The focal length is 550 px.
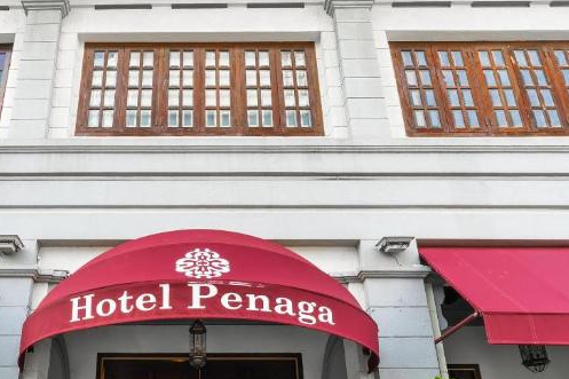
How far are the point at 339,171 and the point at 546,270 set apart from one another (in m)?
2.80

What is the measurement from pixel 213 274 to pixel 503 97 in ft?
19.7

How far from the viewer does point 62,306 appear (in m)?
5.24

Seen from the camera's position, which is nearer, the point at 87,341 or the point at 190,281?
the point at 190,281

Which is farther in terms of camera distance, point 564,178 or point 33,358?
point 564,178

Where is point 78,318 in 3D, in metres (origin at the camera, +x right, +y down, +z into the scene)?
(-2.05, 1.28, 5.09)

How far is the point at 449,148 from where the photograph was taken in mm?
8380

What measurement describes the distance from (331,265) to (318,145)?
5.73 feet

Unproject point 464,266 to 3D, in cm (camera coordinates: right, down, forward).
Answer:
(214, 99, 717)

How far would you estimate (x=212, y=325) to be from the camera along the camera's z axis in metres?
8.73

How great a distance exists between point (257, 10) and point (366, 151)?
314 centimetres

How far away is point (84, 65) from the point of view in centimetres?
869

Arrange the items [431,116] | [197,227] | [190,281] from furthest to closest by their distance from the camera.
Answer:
[431,116] > [197,227] > [190,281]

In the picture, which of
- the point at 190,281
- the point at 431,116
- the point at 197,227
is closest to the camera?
the point at 190,281

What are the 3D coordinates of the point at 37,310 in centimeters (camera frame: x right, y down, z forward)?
(-269, 131, 549)

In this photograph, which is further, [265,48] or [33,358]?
[265,48]

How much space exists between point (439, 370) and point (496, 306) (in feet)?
3.77

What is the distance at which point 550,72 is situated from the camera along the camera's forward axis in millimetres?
9733

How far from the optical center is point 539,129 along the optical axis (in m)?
9.05

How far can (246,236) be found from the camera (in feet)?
21.6

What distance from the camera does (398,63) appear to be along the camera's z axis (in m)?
9.43

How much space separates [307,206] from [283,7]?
3.72m

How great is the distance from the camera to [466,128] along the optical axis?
890 centimetres
